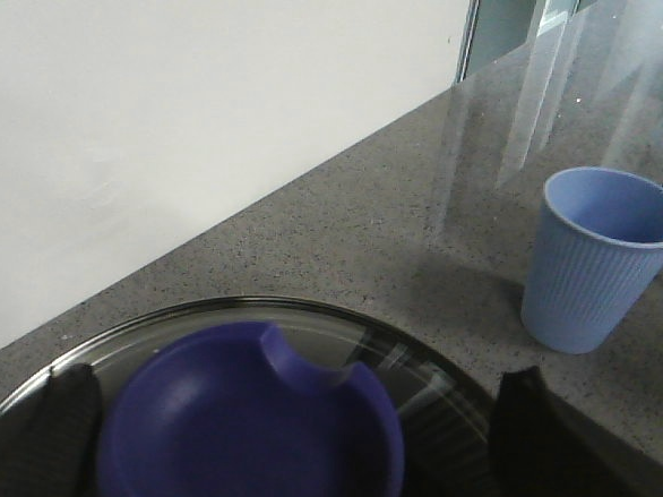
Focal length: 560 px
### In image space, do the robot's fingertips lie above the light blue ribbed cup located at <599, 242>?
No.

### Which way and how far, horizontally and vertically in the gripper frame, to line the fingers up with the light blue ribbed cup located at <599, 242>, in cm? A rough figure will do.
Right 17 cm, down 4 cm.

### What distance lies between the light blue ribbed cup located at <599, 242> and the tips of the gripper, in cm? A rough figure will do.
27 cm.

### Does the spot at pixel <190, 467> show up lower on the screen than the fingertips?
Yes.

